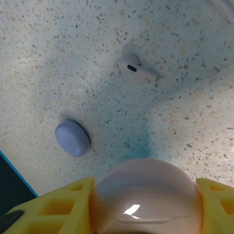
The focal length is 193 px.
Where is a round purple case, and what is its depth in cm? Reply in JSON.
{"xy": [72, 138], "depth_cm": 22.8}
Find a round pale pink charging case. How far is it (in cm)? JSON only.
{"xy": [146, 192], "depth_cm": 7.3}
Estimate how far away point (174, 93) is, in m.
0.147
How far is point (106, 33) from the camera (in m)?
0.155
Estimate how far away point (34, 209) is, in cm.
6.4
